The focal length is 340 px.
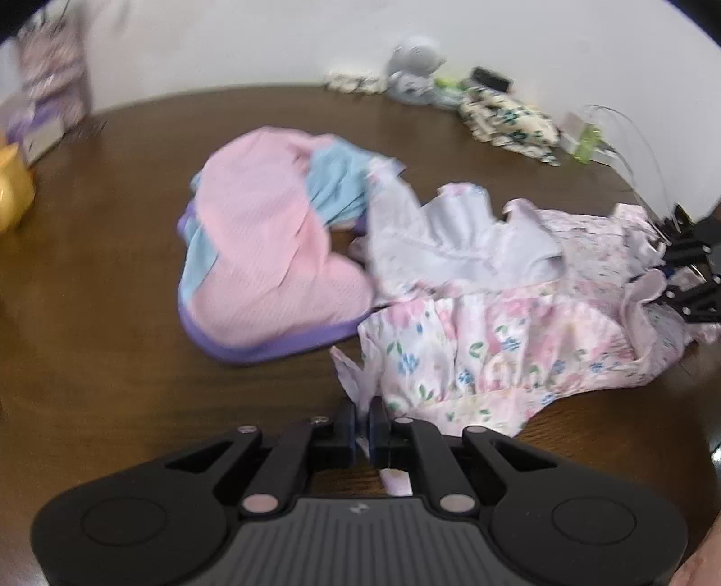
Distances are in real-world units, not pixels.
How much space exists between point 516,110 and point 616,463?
48.5 centimetres

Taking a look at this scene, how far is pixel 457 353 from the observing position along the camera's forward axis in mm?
191

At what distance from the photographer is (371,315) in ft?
0.67

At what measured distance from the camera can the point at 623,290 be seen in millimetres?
280

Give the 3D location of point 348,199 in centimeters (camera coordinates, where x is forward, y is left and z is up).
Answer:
(24.2, 0.9, 9.6)

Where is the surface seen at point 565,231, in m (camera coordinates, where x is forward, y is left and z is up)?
(0.305, -0.222, 0.102)

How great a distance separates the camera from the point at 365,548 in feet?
0.15

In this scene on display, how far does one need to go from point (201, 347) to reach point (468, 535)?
0.18 meters

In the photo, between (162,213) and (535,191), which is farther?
(535,191)

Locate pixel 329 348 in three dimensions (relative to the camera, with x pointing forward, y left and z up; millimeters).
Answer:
(201, 18, -14)

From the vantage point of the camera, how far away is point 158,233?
0.23 metres

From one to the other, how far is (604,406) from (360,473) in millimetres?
198

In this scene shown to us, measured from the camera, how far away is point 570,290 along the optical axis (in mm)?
258

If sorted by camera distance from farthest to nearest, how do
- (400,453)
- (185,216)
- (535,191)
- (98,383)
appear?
1. (535,191)
2. (185,216)
3. (98,383)
4. (400,453)

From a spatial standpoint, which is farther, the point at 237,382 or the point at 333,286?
the point at 333,286

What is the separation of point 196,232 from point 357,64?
51.0 centimetres

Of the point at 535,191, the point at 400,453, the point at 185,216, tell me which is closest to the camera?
the point at 400,453

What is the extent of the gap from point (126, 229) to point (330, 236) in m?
0.18

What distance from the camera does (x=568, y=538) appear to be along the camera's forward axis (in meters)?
0.04

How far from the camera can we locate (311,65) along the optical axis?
1.544ft

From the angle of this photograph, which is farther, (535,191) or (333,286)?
(535,191)

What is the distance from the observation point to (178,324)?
0.633 feet

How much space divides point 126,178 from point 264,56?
0.37 m
